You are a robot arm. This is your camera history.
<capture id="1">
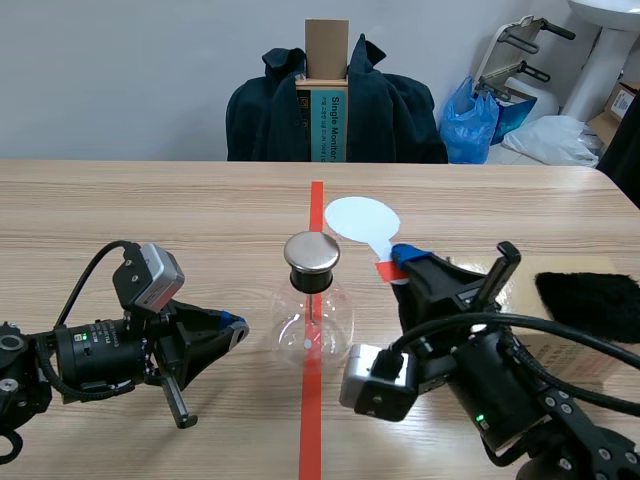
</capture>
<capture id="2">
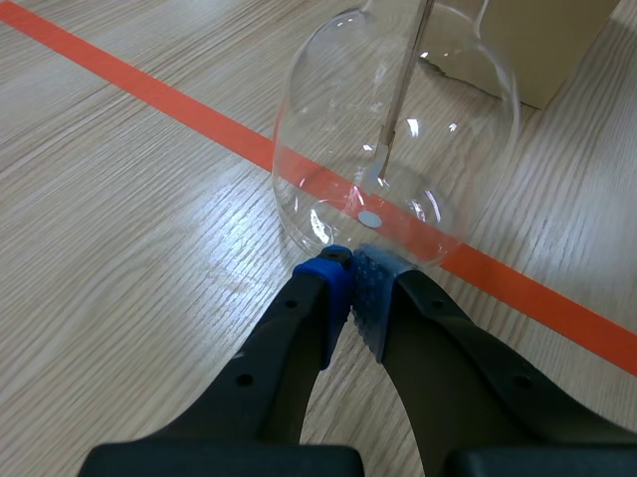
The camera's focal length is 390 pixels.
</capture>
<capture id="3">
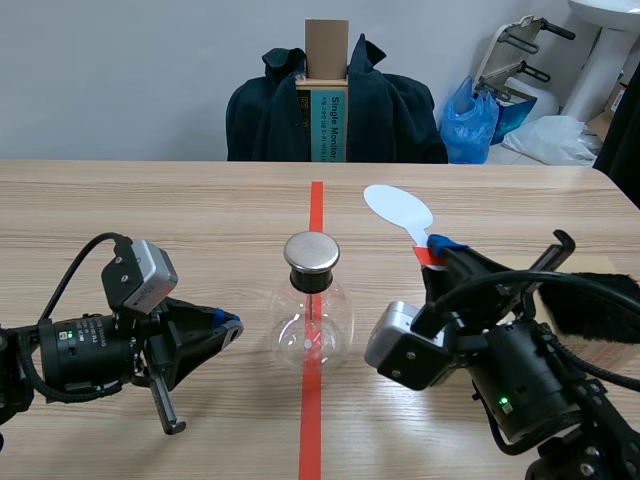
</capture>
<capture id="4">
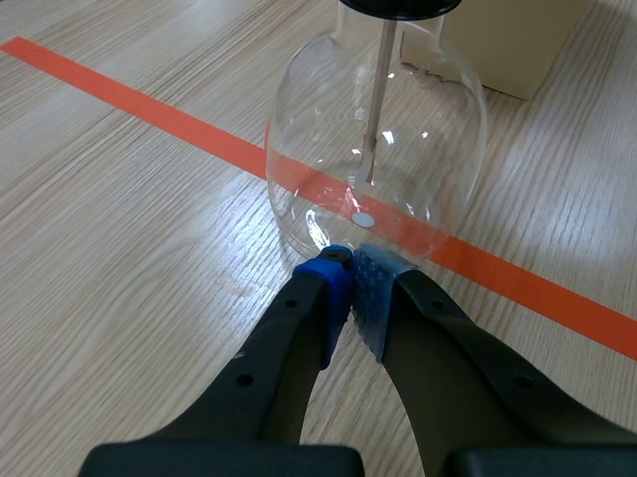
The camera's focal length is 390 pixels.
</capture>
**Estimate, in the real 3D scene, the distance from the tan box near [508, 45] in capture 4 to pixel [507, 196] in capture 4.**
Estimated: 10.1 centimeters.

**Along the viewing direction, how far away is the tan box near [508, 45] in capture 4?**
I'd estimate 24.3 centimeters.

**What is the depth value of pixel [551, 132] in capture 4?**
Approximately 24.9 centimeters.

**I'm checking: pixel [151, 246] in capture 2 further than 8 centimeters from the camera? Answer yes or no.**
yes

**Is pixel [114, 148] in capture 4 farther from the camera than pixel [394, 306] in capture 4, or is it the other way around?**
Pixel [114, 148] in capture 4, by depth.

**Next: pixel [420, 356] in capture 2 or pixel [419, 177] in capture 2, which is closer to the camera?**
Pixel [420, 356] in capture 2 is nearer the lens.

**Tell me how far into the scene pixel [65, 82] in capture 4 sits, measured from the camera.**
The depth is 27.4 centimeters.

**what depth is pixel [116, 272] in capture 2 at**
Roughly 17.4 centimeters.

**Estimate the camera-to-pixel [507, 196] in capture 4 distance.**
That's 22.1 centimeters.

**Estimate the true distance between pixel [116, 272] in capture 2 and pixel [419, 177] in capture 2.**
Just about 15.7 centimeters.

